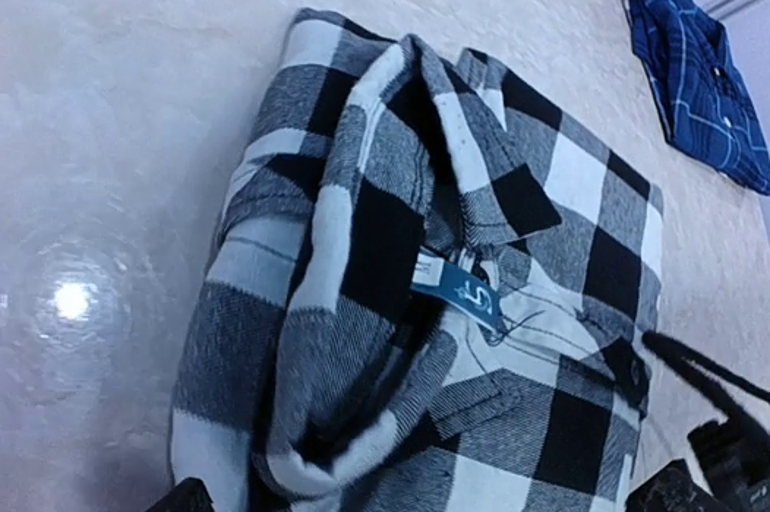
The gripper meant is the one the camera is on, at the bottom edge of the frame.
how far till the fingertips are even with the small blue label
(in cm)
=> 9.6 centimetres
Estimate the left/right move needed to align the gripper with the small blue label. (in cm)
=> 1.2 centimetres to the right
